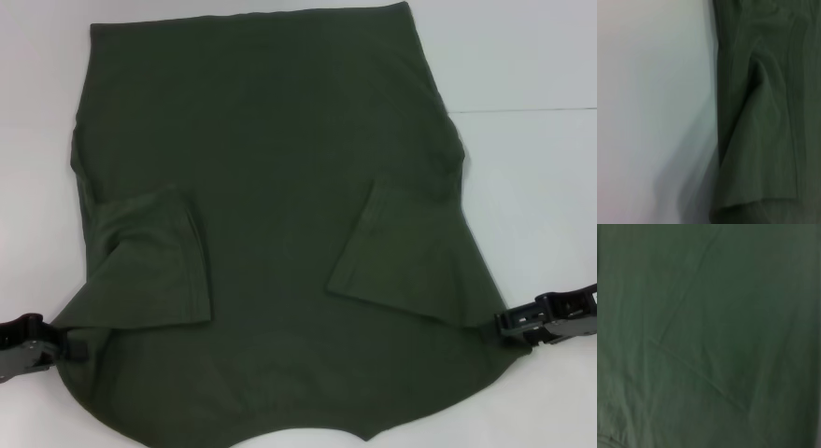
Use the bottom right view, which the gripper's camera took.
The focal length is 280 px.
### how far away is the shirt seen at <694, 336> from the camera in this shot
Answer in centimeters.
Its depth is about 27.3 centimeters.

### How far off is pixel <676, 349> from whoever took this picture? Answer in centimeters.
About 28.5 centimeters.

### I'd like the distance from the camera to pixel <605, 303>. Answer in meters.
That's 0.378 meters.

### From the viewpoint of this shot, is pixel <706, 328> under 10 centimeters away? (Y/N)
N

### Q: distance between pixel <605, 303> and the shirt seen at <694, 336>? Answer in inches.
It's about 6.7 inches.

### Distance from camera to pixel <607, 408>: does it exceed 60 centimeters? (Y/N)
N

